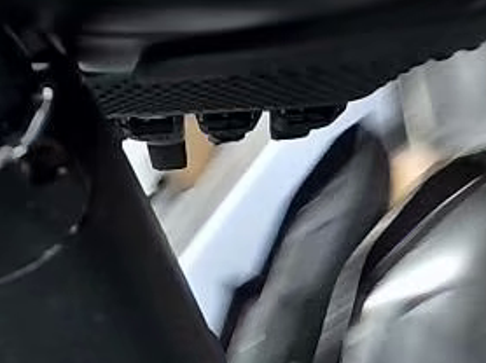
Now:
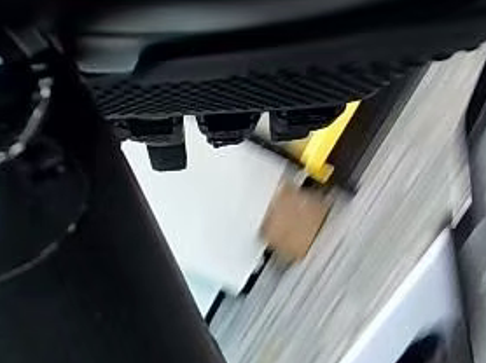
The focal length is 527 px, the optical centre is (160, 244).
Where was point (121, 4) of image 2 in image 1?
on the gripper
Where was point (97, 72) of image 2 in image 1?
on the gripper
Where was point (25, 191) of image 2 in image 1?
on the gripper
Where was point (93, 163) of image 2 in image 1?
on the gripper
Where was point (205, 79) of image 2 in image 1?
on the gripper
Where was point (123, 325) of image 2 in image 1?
on the gripper
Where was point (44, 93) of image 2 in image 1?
on the gripper
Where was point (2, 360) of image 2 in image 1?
on the gripper
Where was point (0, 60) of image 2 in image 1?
on the gripper
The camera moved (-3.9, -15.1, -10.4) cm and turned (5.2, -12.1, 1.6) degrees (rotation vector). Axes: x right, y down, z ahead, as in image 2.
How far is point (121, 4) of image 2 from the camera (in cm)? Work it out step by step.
Same point in image 1: it moves with the camera, so can't triangulate
Depth ≈ 5.2 cm
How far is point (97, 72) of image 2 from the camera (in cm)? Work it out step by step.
Same point in image 1: it moves with the camera, so can't triangulate
Depth ≈ 6.2 cm
